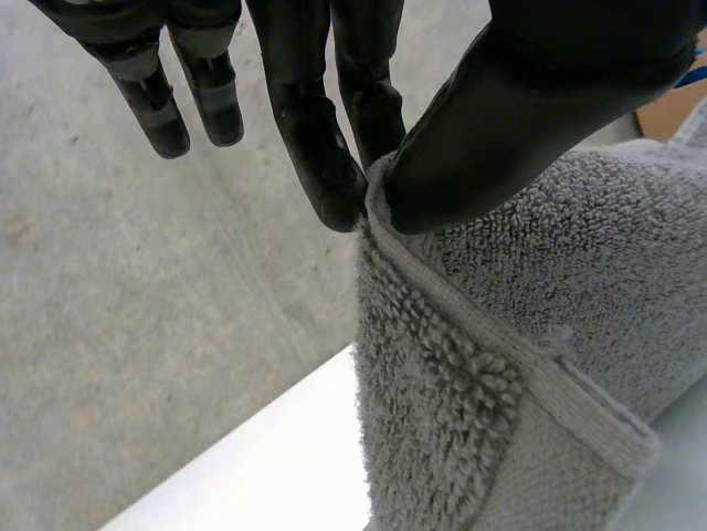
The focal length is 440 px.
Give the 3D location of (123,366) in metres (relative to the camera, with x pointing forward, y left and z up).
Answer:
(0.620, 0.333, -0.140)

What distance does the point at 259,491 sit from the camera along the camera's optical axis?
0.494m

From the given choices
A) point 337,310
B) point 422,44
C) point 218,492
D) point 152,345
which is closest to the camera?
point 218,492

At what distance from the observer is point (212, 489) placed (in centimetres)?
54.8

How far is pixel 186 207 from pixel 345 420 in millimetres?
399

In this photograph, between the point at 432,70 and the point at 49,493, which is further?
the point at 432,70

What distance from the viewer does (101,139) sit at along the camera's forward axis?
61.7 centimetres

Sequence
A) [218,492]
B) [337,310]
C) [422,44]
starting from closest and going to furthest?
[218,492], [337,310], [422,44]

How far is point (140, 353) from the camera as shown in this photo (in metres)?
0.632

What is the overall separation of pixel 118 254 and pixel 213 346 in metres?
0.195

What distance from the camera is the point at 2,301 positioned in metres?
0.557

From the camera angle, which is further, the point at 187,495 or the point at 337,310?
the point at 337,310

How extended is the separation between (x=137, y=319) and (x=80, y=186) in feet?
0.665

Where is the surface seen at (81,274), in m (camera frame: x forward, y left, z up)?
(0.600, 0.381, -0.008)

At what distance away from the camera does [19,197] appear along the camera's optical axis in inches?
22.40

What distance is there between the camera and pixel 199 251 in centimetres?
67.8

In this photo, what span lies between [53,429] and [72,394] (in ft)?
0.161

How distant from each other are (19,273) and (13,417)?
7.36 inches

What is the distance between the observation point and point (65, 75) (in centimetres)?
59.9

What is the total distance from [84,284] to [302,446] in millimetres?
375

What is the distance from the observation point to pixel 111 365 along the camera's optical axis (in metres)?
0.613

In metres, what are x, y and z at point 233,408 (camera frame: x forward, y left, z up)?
(0.692, 0.194, -0.223)

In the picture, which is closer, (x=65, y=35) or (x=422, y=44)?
(x=65, y=35)
